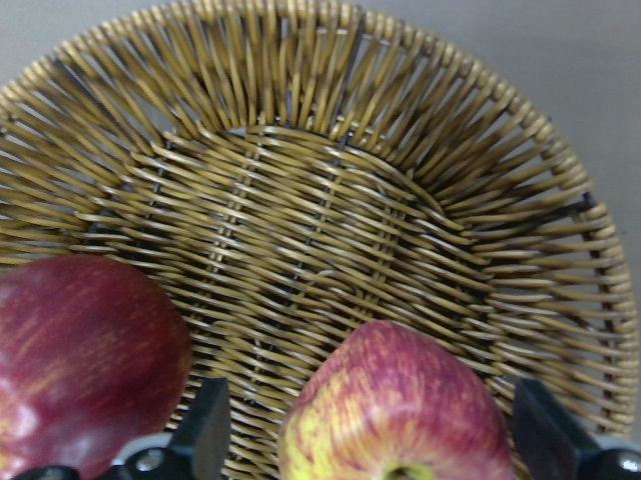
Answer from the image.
Could you estimate how far the spot at pixel (367, 433) is from the camera (centimetres)? Round it. -> Approximately 13 centimetres.
So how far away from us is the spot at pixel (180, 172) in this picture (centimetres)? Round it. -> Approximately 19 centimetres.
How far is the spot at pixel (174, 235) from me, looking through this camera (centimetres)? Round it. -> Approximately 20 centimetres.
camera to the spot at pixel (573, 30) distance pls
Measure in centimetres. Round it. -> Approximately 19 centimetres.
I'm wondering how far the spot at pixel (174, 235) is from the spot at pixel (180, 172). Measure in centimetres. Round it. -> Approximately 3 centimetres.
Which one is more distant from the lens: the spot at pixel (270, 218) or the spot at pixel (81, 74)? -> The spot at pixel (270, 218).
